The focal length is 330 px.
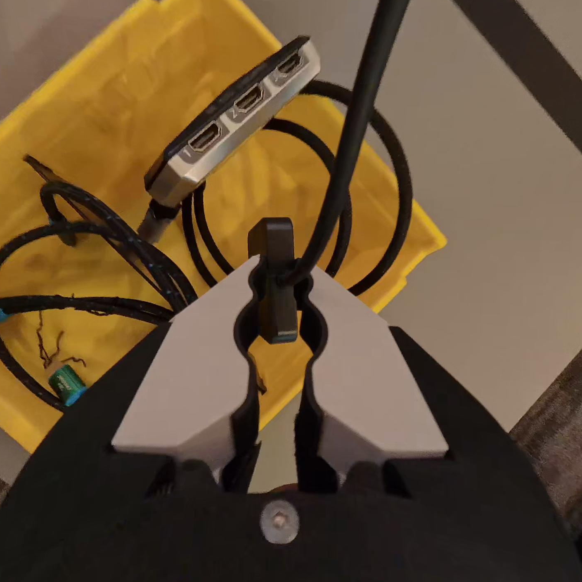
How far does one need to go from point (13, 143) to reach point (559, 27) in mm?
455

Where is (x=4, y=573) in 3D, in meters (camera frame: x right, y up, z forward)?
(-0.041, -0.040, 0.045)

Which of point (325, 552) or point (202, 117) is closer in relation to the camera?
point (325, 552)

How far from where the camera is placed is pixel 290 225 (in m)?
0.135

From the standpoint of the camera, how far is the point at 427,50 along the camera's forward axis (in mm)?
304

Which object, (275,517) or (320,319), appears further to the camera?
(320,319)

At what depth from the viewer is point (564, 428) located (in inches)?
45.05

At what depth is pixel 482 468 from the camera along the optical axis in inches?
2.45

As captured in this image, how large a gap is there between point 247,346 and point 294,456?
0.236 m

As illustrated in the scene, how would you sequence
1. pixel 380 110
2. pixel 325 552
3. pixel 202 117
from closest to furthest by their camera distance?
pixel 325 552, pixel 202 117, pixel 380 110

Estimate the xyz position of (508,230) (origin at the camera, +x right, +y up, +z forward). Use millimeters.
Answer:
(202, 57, 321)

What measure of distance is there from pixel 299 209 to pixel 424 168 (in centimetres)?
12.2

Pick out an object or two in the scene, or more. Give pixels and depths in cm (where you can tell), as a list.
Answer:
- yellow plastic bin (62,128): 19.0 cm
- black HDMI plug (274,282): 13.2 cm
- flat black-and-silver HDMI switch (238,119): 13.5 cm
- coiled black cable (392,154)

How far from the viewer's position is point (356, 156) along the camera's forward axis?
0.262 feet

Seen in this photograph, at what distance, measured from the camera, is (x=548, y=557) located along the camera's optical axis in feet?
0.167

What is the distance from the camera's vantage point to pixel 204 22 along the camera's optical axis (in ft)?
0.677

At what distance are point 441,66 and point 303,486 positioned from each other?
39.4 cm

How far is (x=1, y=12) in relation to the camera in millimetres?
253
